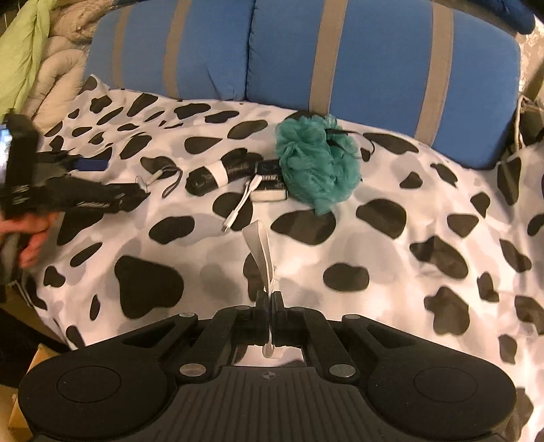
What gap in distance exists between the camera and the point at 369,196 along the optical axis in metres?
0.35

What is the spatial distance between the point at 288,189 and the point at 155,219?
19.1 cm

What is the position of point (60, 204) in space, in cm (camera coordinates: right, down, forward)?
(-21.2, -3.3, 19.5)

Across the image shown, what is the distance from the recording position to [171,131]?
452mm

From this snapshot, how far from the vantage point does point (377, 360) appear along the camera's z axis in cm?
5.8

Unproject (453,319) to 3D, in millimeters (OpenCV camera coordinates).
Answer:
(199, 89, 211)

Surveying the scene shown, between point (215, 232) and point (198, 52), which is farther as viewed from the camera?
point (198, 52)

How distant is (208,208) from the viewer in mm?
348

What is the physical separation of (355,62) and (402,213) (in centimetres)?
30.7

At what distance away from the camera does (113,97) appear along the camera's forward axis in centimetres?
59.5

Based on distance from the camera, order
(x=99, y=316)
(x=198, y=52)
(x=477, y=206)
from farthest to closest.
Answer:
(x=198, y=52) > (x=477, y=206) > (x=99, y=316)

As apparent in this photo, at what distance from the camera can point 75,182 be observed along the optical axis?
213mm

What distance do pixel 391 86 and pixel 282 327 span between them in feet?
1.58

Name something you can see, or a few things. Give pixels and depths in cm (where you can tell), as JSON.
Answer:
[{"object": "cream knotted cushion", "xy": [58, 75]}, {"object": "small dark box", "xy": [269, 170], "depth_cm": 36.0}, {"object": "thin pale strap", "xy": [260, 248], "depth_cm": 16.0}, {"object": "bed cover", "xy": [391, 190], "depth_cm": 34.4}, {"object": "green puffy sponge", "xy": [318, 167], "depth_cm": 28.8}, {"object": "black roll", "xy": [218, 173], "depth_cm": 36.0}]

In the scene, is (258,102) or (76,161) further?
(258,102)

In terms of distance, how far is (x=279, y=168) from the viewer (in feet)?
1.18

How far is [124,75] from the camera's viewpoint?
0.55 metres

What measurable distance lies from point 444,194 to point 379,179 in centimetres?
11.0
